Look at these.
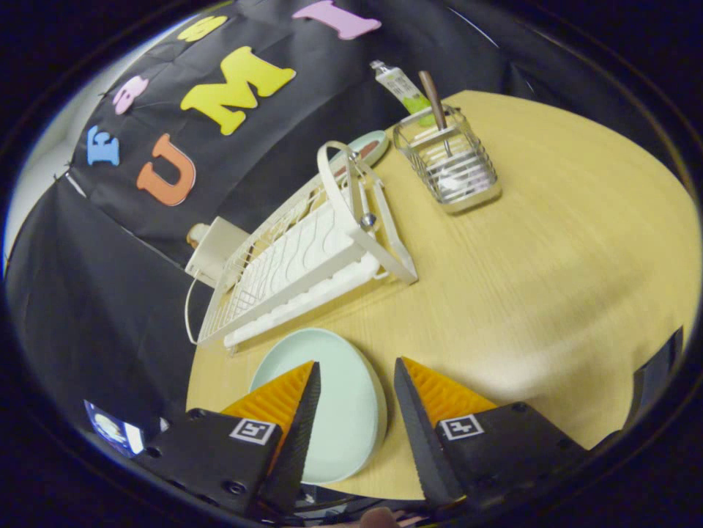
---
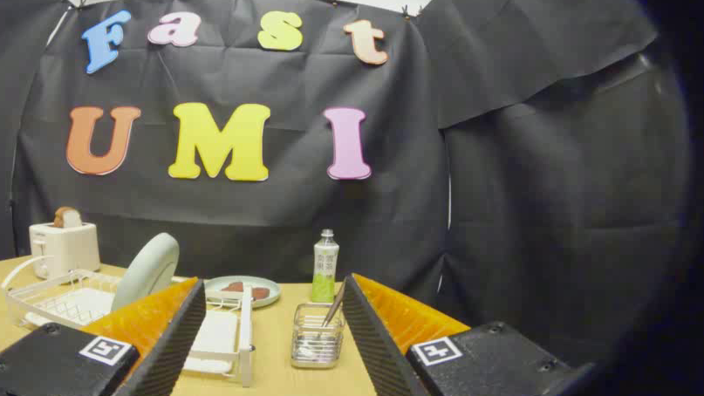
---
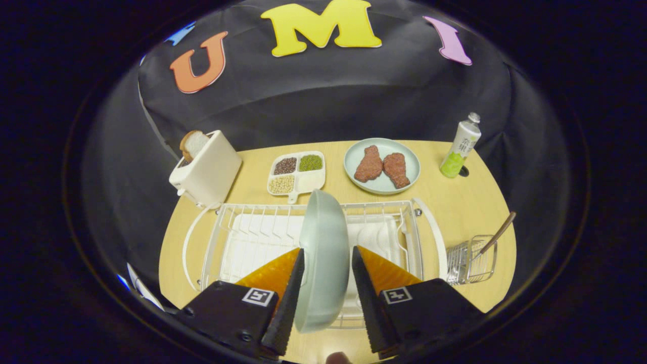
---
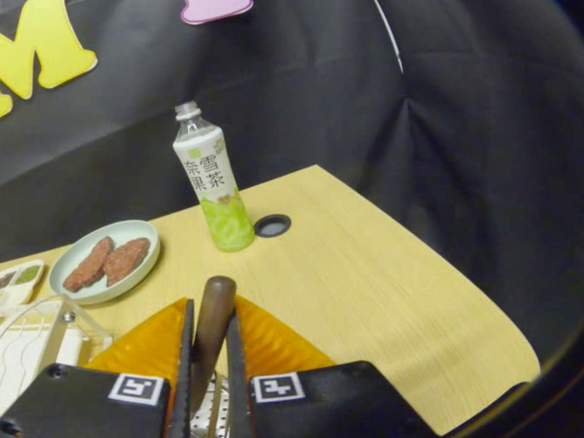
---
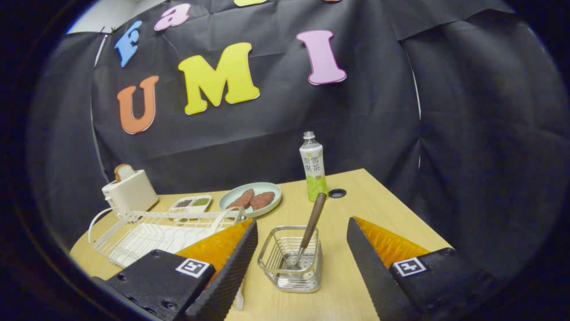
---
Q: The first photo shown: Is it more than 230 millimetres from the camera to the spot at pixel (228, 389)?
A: Yes.
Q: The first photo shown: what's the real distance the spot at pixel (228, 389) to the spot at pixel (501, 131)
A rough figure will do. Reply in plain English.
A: It's about 705 millimetres.
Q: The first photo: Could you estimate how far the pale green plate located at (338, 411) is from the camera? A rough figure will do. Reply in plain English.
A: It's roughly 177 millimetres from the lens.
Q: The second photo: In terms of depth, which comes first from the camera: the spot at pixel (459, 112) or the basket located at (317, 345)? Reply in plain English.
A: The basket located at (317, 345), I think.
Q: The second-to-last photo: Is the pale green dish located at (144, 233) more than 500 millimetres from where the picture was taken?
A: No.
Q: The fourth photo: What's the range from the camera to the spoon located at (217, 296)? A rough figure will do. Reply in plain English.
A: It's about 123 millimetres away.
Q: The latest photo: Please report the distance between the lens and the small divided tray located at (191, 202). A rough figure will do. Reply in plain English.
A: 583 millimetres from the camera.
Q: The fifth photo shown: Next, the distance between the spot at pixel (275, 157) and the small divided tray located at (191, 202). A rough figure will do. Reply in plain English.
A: Somewhere around 406 millimetres.
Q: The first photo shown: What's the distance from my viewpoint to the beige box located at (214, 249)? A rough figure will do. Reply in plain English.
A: Approximately 572 millimetres.
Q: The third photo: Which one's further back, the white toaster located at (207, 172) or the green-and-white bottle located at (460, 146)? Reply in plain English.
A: The white toaster is the more distant one.
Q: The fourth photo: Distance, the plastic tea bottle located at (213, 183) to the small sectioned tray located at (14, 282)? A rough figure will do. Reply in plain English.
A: It's about 459 millimetres.
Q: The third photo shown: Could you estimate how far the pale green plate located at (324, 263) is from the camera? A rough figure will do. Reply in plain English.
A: 109 millimetres or so.
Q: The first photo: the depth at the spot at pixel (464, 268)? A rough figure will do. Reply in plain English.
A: Approximately 194 millimetres.
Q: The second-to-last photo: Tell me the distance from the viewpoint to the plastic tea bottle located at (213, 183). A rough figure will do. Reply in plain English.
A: Close to 308 millimetres.
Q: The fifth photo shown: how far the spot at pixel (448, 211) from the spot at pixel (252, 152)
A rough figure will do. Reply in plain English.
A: I get 970 millimetres.
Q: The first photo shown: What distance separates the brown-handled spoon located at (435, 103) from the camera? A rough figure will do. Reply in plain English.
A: Depth: 167 millimetres.
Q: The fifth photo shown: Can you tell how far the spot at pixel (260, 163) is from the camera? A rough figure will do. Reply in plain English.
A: Maybe 788 millimetres.
